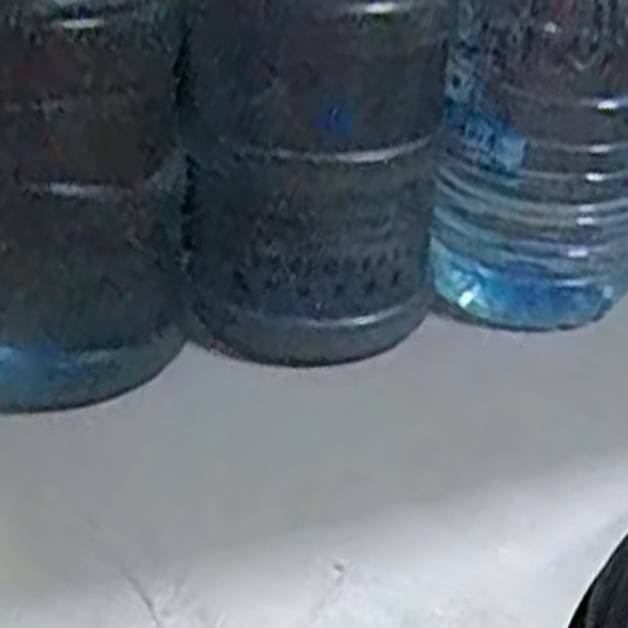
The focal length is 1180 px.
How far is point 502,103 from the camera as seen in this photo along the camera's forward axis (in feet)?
3.577

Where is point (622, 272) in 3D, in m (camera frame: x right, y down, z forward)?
(0.331, -0.046, 1.254)

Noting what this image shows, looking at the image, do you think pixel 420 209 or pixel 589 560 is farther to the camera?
pixel 420 209

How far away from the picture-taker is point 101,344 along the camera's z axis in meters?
1.122

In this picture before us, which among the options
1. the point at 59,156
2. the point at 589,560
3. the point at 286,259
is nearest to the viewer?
the point at 589,560

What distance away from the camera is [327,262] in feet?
3.787

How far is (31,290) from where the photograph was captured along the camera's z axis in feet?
3.549

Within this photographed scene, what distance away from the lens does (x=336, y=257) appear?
115.1 cm

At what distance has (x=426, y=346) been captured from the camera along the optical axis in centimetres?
122.0

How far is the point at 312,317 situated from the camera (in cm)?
117.5

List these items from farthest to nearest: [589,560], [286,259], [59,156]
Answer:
[286,259], [59,156], [589,560]

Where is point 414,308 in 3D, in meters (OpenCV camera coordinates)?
(0.103, -0.005, 1.202)

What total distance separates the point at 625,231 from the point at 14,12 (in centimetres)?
62.1

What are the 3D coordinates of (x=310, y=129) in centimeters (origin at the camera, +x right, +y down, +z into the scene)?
(-0.1, -16.2, 108.0)

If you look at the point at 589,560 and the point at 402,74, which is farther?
the point at 402,74

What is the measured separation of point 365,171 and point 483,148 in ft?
0.372

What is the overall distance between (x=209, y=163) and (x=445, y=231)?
0.809 ft

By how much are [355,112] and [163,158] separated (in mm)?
172

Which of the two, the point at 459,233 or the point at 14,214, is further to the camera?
the point at 459,233

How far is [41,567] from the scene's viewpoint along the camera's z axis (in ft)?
3.059

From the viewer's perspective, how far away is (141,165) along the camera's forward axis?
3.495 ft

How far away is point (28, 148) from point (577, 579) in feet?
1.873

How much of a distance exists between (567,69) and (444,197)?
17.0 cm
